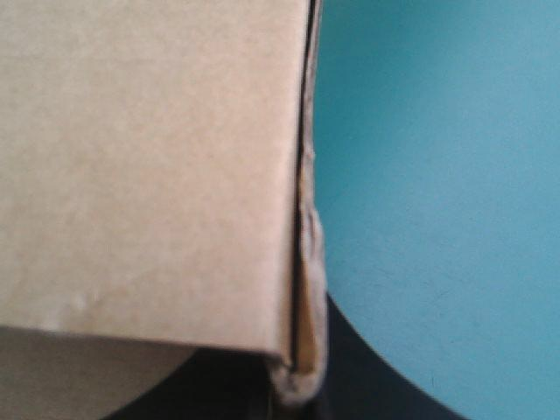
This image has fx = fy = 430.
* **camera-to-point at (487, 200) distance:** 26 centimeters.
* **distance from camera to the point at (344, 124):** 28 centimeters.
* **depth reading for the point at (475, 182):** 26 centimeters.
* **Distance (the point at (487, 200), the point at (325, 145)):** 10 centimeters.
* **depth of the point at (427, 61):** 30 centimeters.
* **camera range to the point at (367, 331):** 22 centimeters.
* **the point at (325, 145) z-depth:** 28 centimeters.
